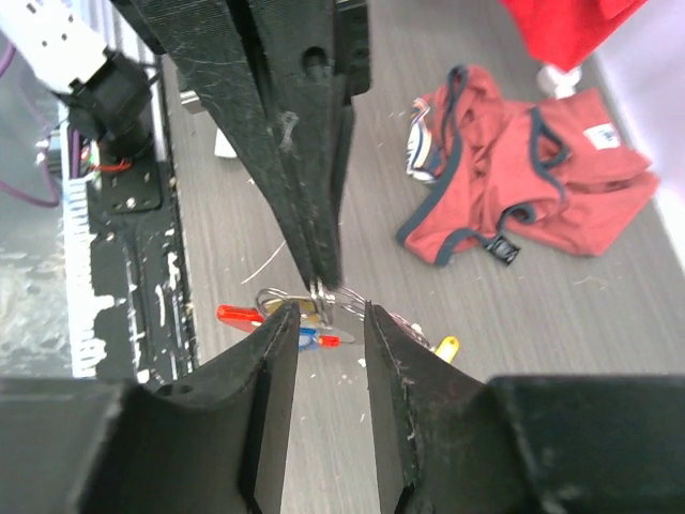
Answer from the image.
More than 28 centimetres between the camera and the point at 107,86? True or false? Answer: true
How far off is the point at 672,367 from whoever took this picture in cm? Digits only. Answer: 57.1
whether the point at 51,282 is farther from the viewer than the point at 485,172
True or false? Answer: false
What's the distance from my viewpoint to the point at 393,34 in cm? Digits only. Answer: 66.7
Estimate the distance from the camera to the point at 156,125. Give it in cm. Digits only. Answer: 56.2
Depth of the point at 337,358 from the viewer in cm? Digits only. Answer: 51.3
Work out how far the point at 51,282 is from the point at 393,34. Give it in cm. Digits only. Answer: 60.2
